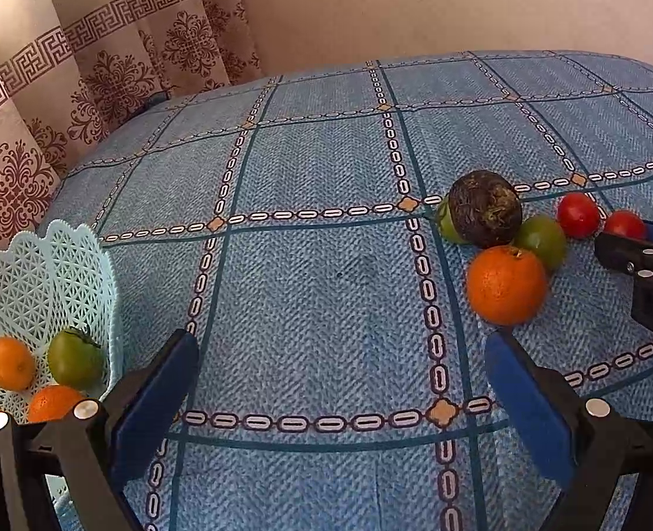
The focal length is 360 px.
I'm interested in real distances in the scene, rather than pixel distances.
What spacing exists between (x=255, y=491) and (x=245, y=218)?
164 millimetres

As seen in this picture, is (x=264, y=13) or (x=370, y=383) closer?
(x=370, y=383)

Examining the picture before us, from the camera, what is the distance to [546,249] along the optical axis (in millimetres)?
154

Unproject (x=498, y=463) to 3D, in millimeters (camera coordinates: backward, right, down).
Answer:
(-119, 68, 82)

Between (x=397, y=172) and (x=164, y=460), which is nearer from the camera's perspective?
(x=164, y=460)

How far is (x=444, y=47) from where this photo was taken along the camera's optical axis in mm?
860

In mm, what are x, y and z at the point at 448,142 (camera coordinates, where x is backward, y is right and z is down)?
(-247, 90, -91)

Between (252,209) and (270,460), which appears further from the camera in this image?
(252,209)

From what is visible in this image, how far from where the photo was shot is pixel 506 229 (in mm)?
154

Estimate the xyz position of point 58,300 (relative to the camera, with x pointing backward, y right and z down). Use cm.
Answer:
(-19.7, -18.2, 2.8)

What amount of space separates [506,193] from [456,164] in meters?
0.09

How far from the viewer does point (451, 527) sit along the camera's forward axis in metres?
0.11

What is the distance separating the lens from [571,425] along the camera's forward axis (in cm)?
6.2

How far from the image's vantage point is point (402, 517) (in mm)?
114

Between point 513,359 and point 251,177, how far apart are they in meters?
0.22

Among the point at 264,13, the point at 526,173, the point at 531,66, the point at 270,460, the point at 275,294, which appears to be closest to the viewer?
the point at 270,460

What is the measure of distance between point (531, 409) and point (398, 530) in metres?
0.08

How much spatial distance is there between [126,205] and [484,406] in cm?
29.5

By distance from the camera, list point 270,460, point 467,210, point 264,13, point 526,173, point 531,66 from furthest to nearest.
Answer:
point 264,13 → point 531,66 → point 526,173 → point 467,210 → point 270,460

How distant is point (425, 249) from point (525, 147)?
12.5 centimetres

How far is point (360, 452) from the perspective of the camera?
135mm

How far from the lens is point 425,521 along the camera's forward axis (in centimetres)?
11.0

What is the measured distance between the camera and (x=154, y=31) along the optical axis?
20.79 inches
